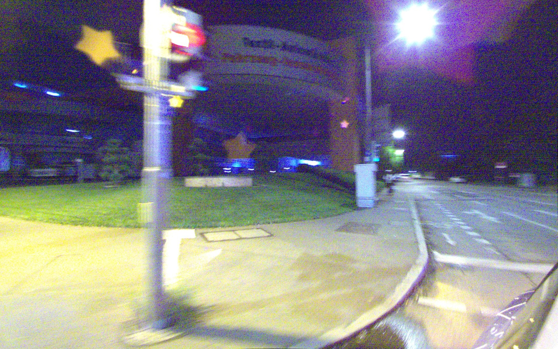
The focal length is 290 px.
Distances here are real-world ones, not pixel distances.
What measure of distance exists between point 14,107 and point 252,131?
39133mm

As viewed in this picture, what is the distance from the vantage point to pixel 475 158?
58254mm

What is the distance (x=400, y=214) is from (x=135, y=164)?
5268 cm

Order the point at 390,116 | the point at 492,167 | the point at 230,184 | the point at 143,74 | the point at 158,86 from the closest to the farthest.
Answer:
1. the point at 143,74
2. the point at 158,86
3. the point at 230,184
4. the point at 390,116
5. the point at 492,167

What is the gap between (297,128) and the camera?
59.9m

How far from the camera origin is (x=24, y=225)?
23.2 ft

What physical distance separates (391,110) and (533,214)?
29.2ft

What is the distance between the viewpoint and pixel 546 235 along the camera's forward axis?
716 centimetres

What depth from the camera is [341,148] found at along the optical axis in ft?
124

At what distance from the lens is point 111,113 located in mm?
49780

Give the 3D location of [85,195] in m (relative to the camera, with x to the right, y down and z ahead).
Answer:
(-7.93, 0.96, 12.05)

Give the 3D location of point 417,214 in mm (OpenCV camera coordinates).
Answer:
(5006, 1474, 10172)

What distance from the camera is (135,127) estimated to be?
54059 millimetres

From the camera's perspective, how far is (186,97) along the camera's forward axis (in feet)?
10.5

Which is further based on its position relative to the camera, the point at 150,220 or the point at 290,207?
the point at 290,207

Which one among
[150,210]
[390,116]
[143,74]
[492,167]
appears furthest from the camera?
[492,167]

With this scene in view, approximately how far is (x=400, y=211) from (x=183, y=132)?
43805 millimetres

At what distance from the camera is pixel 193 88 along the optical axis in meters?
3.01

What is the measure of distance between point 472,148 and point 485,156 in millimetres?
14810

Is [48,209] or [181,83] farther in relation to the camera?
[48,209]

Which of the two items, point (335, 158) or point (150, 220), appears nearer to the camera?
point (150, 220)

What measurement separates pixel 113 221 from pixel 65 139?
47.3 meters

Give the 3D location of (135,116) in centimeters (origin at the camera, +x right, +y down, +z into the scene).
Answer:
(-2618, -993, 5415)
